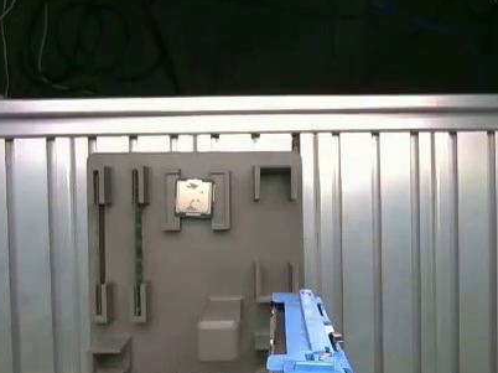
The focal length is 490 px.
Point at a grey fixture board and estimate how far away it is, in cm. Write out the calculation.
Pixel: (196, 232)
Edge pixels: (90, 267), (302, 263)
Span in pixels = √((302 - 90)² + (267 - 263)²) = 212 px
True span ≈ 20.2 cm
Depth = focal length · true span / span in pixels = 490 · 20.2 / 212 = 46.7 cm
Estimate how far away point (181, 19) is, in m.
1.286
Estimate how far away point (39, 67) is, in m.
1.276
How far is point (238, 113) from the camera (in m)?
0.484
